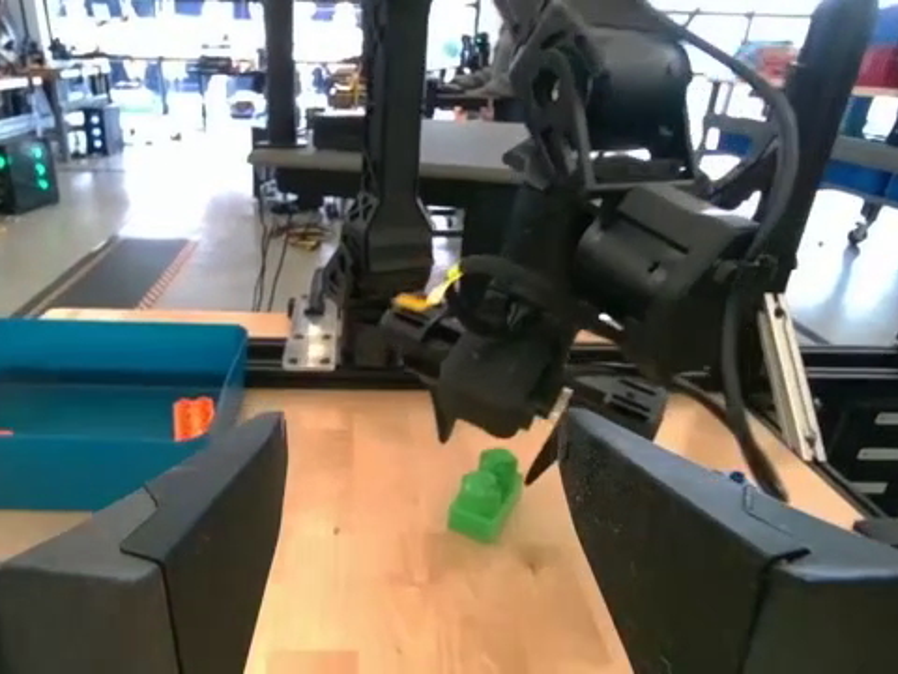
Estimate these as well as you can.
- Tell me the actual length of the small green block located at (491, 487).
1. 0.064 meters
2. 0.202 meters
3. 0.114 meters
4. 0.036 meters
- 1. 0.064 meters
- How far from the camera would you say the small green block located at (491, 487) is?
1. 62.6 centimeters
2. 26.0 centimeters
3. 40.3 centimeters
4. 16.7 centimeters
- 3. 40.3 centimeters
